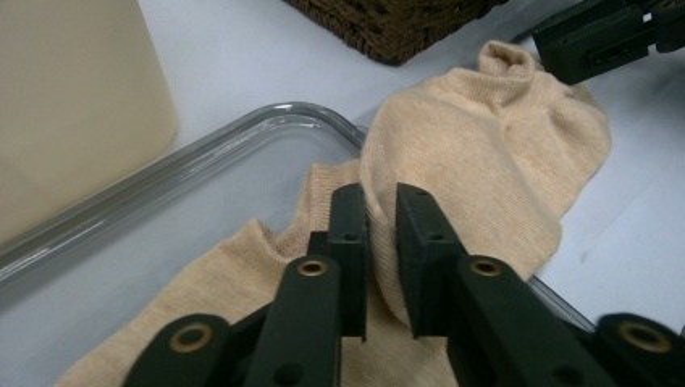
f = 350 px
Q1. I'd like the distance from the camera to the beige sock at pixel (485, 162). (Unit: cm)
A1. 11

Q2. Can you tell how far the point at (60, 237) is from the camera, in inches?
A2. 5

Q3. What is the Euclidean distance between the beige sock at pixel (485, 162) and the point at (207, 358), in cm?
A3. 10

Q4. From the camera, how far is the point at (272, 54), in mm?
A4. 186

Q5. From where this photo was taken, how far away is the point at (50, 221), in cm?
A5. 12

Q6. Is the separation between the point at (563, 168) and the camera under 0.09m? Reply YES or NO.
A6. NO

